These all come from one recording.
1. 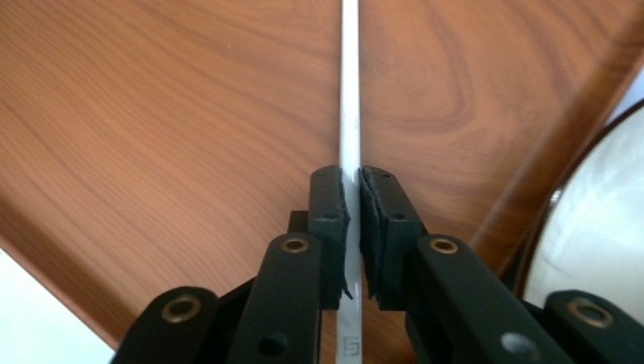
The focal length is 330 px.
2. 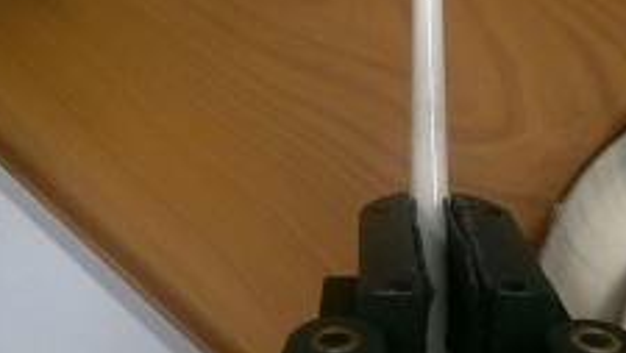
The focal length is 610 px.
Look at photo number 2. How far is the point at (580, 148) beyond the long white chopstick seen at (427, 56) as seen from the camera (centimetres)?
11.0
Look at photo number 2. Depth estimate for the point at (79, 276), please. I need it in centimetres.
21.2
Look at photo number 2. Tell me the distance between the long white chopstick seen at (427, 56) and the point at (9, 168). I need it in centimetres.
17.6
